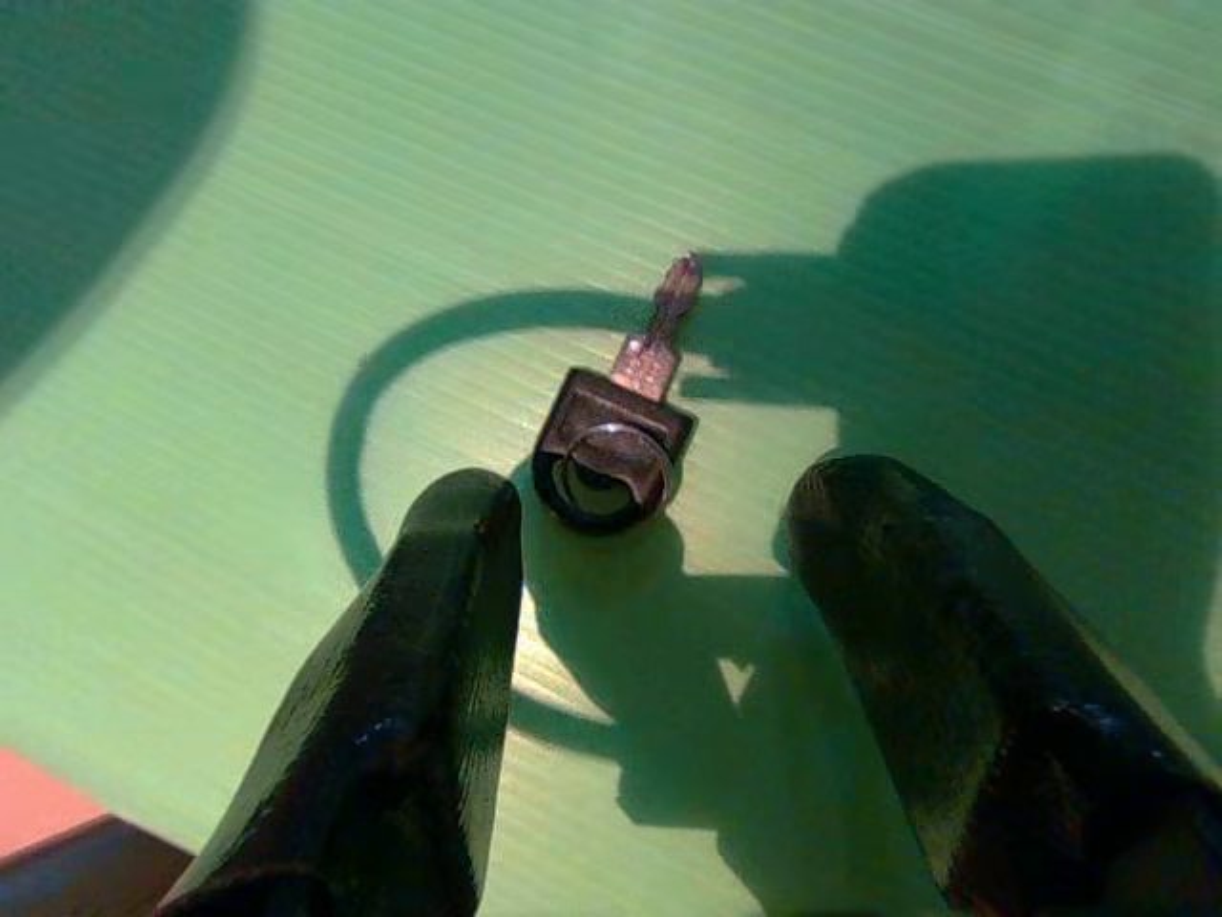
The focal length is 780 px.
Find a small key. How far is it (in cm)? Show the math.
Pixel: (613, 440)
Edge pixels: (584, 530), (674, 262)
Size in pixels = √((674 − 584)² + (530 − 262)²) = 283 px
True size ≈ 4.2 cm
Distance = focal length × true size / size in pixels = 780 × 4.2 / 283 = 11.6 cm
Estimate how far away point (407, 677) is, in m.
0.06
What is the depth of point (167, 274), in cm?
13.3
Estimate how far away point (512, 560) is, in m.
0.10
